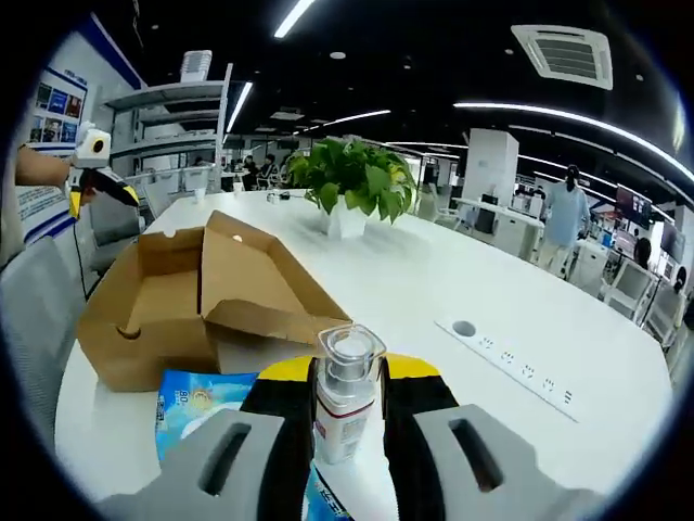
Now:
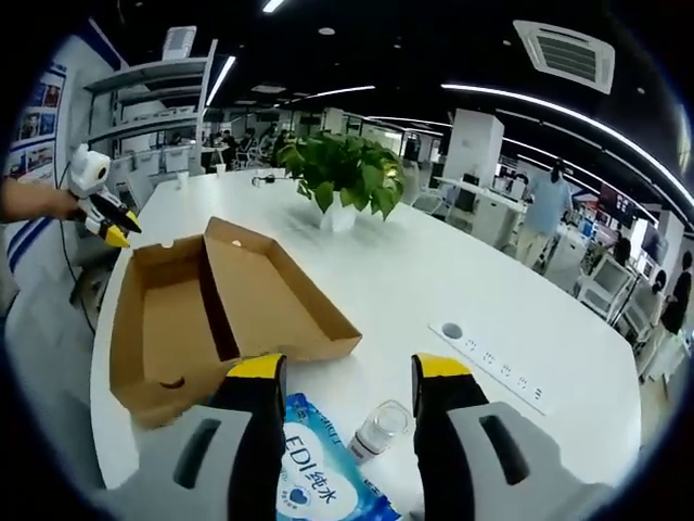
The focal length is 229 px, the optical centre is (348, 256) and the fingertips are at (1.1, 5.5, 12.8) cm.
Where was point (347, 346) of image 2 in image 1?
[332, 327]
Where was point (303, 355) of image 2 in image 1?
[278, 331]
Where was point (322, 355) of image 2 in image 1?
[304, 336]
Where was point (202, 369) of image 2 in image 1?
[165, 324]
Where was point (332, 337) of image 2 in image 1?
[313, 314]
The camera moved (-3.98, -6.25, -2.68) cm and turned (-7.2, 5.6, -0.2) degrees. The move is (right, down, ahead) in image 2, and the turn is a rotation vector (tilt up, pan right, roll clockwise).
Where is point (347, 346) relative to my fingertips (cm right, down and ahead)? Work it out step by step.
In image 1: (332, 327)
Lens distortion: small
Corrected for the turn = (332, 327) rotated by (7.2, -5.6, 0.2) degrees = (310, 297)
Disparity in y = 297 - 346 = -49 px
Pixels from centre = 297 - 256 = 41 px
Depth = (focal length × move down - pixels from centre × move ahead) / disparity = (229 × (-6.25) - 41 × (-2.68)) / (-49) = (-1431.25 - (-109.88)) / (-49) = -1321.37 / (-49) = 27.0 cm
Right of the camera ≈ -0.1 cm
Down from the camera ≈ 11.2 cm
Offset = (right, down, depth) - fingertips = (-0.1, 11.2, 27.0) - (1.1, 5.5, 12.8) = (-1.2, 5.7, 14.2) cm
Between the fingers? no
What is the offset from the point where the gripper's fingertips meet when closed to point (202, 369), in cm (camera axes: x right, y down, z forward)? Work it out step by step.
In image 1: (165, 324)
Lens distortion: too large to triangulate
Estimated depth ≈ 15.2 cm
Right of the camera ≈ -12.7 cm
Down from the camera ≈ 9.9 cm
Offset = (right, down, depth) - fingertips = (-12.7, 9.9, 15.2) - (1.1, 5.5, 12.8) = (-13.8, 4.4, 2.4) cm
Between the fingers? no
